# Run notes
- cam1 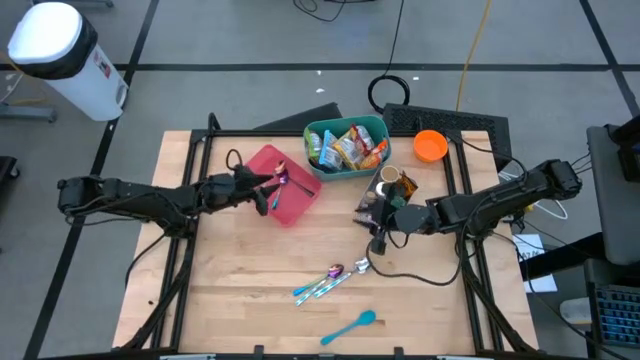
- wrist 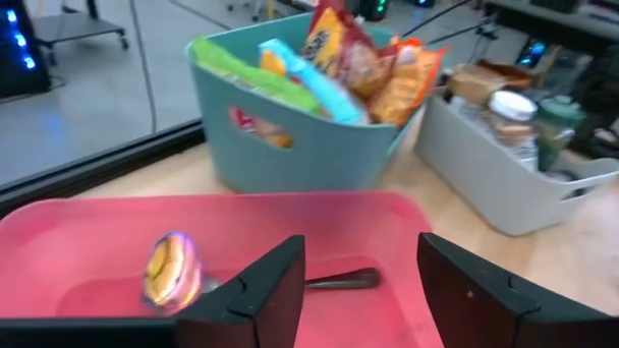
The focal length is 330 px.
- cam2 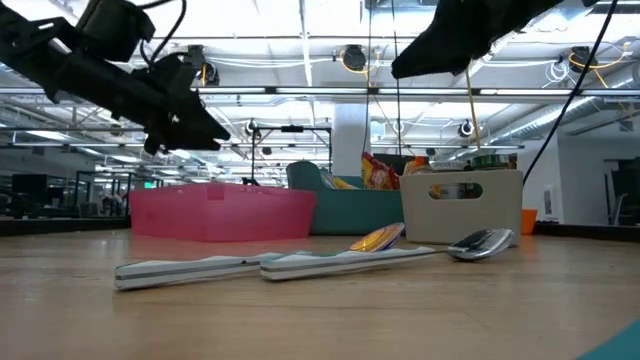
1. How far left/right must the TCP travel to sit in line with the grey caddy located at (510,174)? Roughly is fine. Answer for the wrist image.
About 16 centimetres to the right, I think.
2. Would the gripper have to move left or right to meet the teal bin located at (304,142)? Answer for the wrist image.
Confirmed: left.
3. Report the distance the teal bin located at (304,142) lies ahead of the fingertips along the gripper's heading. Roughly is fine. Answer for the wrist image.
13 centimetres or so.
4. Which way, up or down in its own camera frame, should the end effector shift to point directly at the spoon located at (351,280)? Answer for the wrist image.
Head down to aim at the spoon located at (351,280).
